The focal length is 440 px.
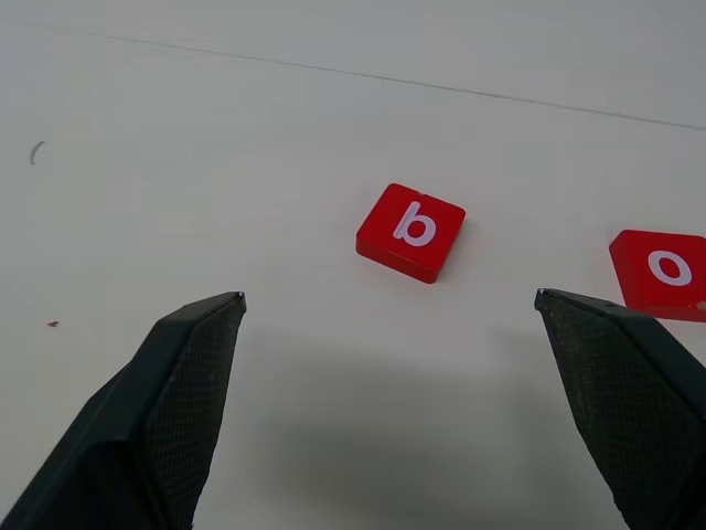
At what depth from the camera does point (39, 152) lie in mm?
200

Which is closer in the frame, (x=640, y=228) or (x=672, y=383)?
(x=672, y=383)

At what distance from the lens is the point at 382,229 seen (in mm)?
166

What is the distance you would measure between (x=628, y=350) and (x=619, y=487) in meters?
0.02

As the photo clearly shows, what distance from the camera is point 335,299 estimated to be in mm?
158

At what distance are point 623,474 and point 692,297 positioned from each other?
11.4 centimetres

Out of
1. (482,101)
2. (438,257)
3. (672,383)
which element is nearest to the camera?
(672,383)

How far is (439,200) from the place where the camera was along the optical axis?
6.84 inches

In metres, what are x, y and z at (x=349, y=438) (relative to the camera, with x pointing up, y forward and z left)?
(-0.046, 0.115, -0.001)

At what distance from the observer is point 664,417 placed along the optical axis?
0.06 m

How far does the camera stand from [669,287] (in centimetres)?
15.4

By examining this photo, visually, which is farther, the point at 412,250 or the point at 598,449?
the point at 412,250

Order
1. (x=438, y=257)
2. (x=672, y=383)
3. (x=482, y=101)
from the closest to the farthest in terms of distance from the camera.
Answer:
(x=672, y=383) → (x=438, y=257) → (x=482, y=101)

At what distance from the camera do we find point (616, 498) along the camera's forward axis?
0.07 m

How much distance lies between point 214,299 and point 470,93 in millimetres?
198

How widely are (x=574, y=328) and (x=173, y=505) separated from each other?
0.08 meters

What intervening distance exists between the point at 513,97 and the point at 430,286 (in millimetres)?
137

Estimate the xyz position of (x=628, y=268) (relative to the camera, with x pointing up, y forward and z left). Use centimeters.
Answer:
(-0.1, 16.1, -10.5)

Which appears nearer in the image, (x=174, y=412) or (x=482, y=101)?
(x=174, y=412)

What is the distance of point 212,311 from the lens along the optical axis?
0.276 ft

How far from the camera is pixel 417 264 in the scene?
0.518ft

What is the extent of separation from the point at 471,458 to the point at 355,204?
0.11m

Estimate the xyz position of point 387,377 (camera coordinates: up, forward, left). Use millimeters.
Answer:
(-35, 137, -13)
